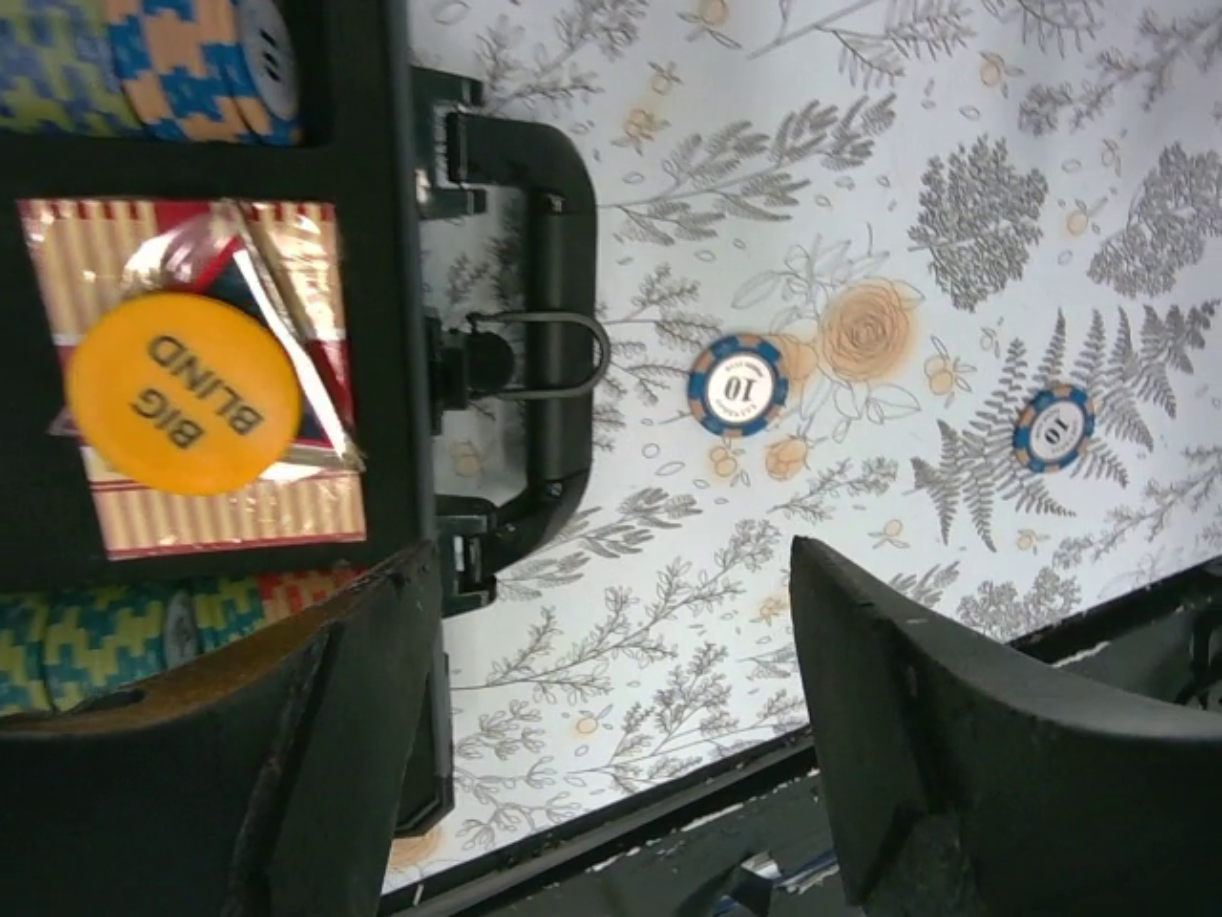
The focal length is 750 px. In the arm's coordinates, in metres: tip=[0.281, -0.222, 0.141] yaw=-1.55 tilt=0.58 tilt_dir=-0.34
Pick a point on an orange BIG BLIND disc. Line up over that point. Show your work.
Orange BIG BLIND disc: at (184, 396)
Going straight down, the gripper lands at: (541, 417)
Gap right in the picture ≈ -0.090 m
Gap up in the picture ≈ 0.025 m
Picture right, in the arm's axes = (cos(yaw), sin(yaw)) = (cos(-1.55), sin(-1.55)) = (0.021, -1.000)
Picture up, in the arm's axes = (-sin(yaw), cos(yaw)) = (1.000, 0.021)
Move = gap right · picture right + gap up · picture up = -0.090 · (0.021, -1.000) + 0.025 · (1.000, 0.021) = (0.023, 0.091) m
Target = tip + move = (0.281, -0.222) + (0.023, 0.091) = (0.304, -0.131) m
Distance to move = √(0.023² + 0.091²) = 0.094 m
Lined up before the move (within 0.02 m)? 0.094 ≥ 0.02, so no
